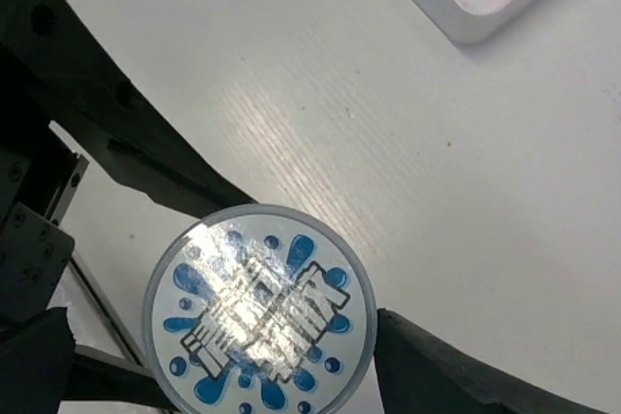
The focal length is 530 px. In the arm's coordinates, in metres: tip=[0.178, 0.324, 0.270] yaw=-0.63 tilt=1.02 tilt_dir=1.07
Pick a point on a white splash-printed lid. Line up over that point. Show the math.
White splash-printed lid: at (260, 303)
Spot straight below the gripper: (219, 321)
Offset right in the picture ≈ 0.011 m
Offset up in the picture ≈ 0.005 m
Picture right, in the arm's axes = (cos(yaw), sin(yaw)) = (cos(-0.63), sin(-0.63)) = (0.808, -0.589)
Picture up, in the arm's axes = (-sin(yaw), cos(yaw)) = (0.589, 0.808)
Move = offset right × picture right + offset up × picture up = 0.011 × (0.808, -0.589) + 0.005 × (0.589, 0.808) = (0.012, -0.002) m
Target = tip + move = (0.178, 0.324) + (0.012, -0.002) = (0.190, 0.322) m
Distance to move = √(0.012² + (-0.002)²) = 0.012 m
Already lined up (within 0.02 m)? 0.012 < 0.02, so yes
